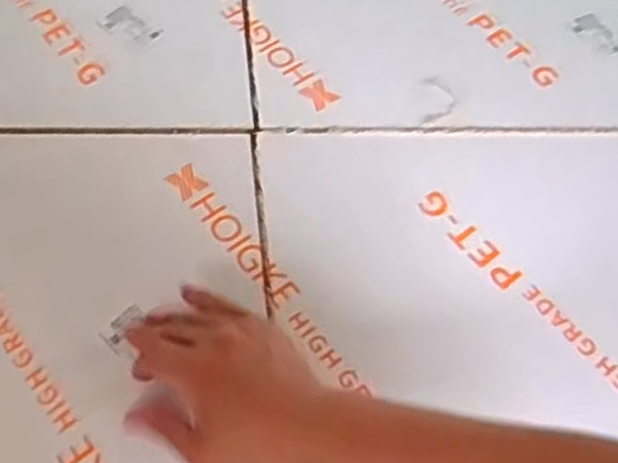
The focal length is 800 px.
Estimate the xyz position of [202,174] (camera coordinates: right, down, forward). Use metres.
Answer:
(-0.086, -0.045, 0.622)

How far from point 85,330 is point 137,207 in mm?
103

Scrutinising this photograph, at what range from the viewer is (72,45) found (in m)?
0.656

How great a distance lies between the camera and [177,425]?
0.487 metres

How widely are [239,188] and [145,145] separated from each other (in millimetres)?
82

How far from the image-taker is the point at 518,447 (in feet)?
1.372

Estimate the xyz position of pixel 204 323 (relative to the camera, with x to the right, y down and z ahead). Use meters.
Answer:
(-0.068, 0.058, 0.502)

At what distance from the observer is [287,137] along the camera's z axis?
0.648 metres

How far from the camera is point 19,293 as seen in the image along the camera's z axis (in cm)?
54.2

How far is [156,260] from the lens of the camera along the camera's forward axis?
0.573m

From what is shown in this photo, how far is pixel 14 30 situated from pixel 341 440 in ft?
1.451

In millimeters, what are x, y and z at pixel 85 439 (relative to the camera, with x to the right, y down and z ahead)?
(-146, 133, 505)

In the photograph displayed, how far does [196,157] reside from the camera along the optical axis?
2.060 feet

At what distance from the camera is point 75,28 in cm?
66.6

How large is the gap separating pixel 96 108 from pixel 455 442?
0.379 m

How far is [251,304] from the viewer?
575 mm
